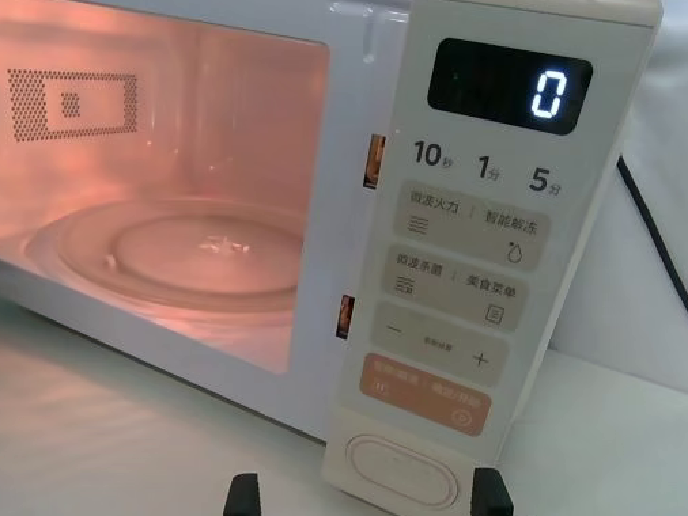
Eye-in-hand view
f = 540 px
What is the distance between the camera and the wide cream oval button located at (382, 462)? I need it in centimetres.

26.3 cm

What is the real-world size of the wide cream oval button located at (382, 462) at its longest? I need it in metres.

0.057 m

